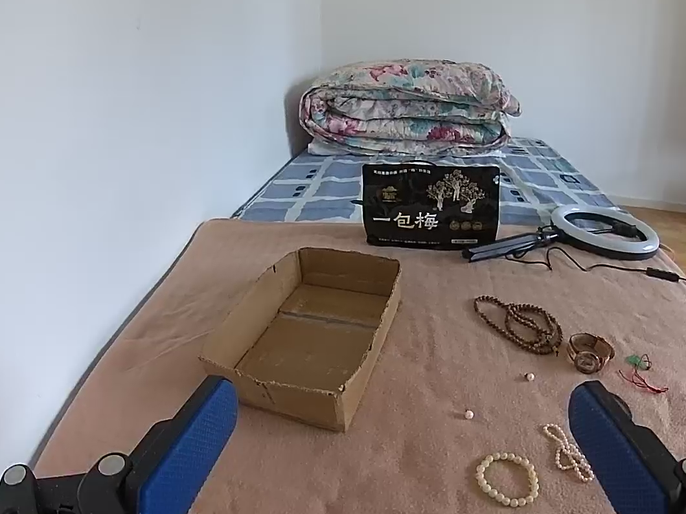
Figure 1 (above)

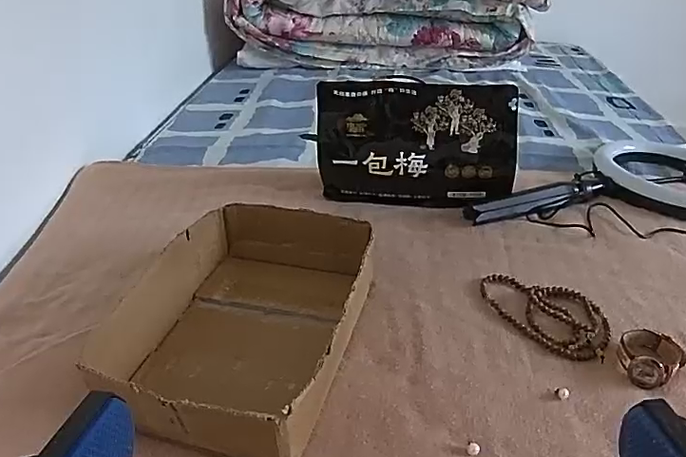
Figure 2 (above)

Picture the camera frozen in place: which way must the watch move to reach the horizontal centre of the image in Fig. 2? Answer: left
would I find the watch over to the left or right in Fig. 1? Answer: right
